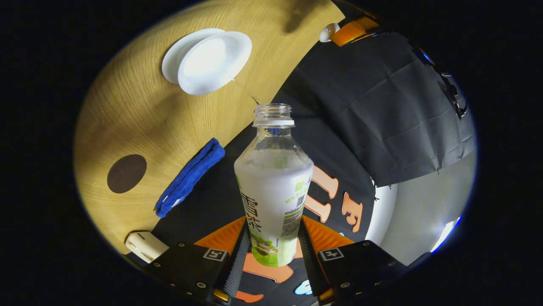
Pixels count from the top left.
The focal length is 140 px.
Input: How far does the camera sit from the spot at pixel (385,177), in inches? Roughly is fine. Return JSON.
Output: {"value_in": 39}
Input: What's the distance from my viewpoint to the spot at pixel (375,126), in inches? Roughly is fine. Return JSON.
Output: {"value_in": 29}
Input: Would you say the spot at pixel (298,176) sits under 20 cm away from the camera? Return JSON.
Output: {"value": true}
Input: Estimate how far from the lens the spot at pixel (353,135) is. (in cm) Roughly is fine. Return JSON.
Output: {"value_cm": 86}
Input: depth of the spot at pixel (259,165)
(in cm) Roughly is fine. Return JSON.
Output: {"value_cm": 8}
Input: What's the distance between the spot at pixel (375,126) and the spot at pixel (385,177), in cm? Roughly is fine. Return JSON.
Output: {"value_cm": 67}
